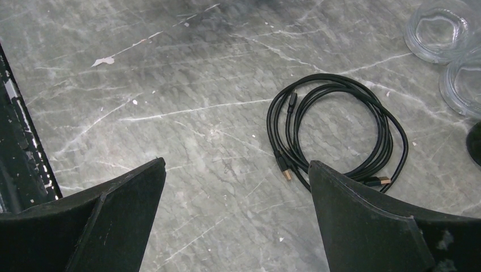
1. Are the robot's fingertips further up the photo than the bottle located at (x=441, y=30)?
no
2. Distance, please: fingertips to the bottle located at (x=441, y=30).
412 mm
